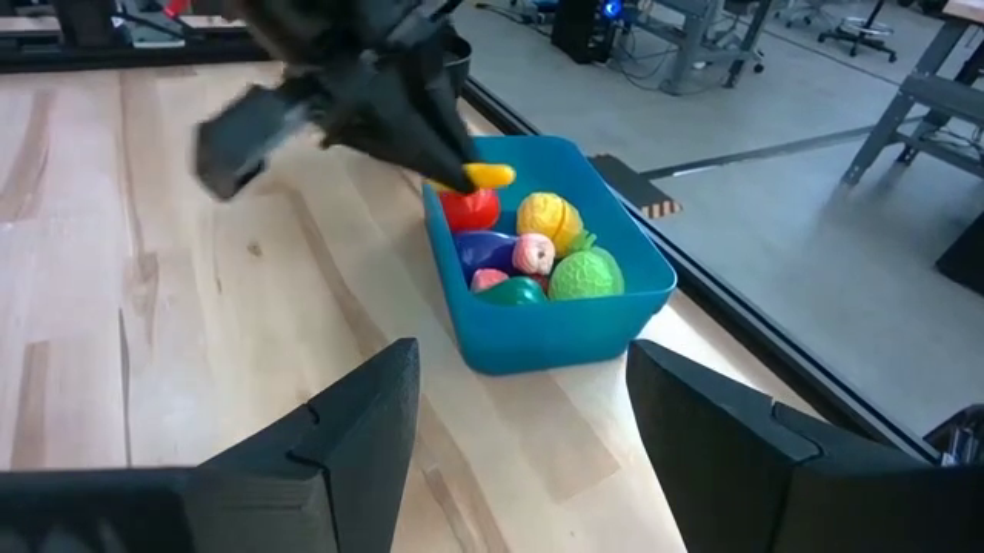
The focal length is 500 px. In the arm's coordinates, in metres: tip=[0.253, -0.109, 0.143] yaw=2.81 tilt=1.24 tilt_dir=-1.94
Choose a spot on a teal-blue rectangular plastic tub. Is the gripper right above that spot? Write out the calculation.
Teal-blue rectangular plastic tub: pixel (606, 314)
Spot straight below the gripper: below the picture
Gap right in the picture ~ 0.067 m
Gap up in the picture ~ 0.128 m
Picture right, in the arm's axes = (cos(yaw), sin(yaw)) = (cos(2.81), sin(2.81)) = (-0.946, 0.326)
Picture up, in the arm's axes = (-sin(yaw), cos(yaw)) = (-0.326, -0.946)
Move = gap right * picture right + gap up * picture up = 0.067 * (-0.946, 0.326) + 0.128 * (-0.326, -0.946) = (-0.105, -0.099) m
New position = tip + move = (0.253, -0.109) + (-0.105, -0.099) = (0.148, -0.208) m
Distance to move = sqrt((-0.105)**2 + (-0.099)**2) = 0.144 m
Lined up (within 0.02 m)? 0.144 >= 0.02, so no
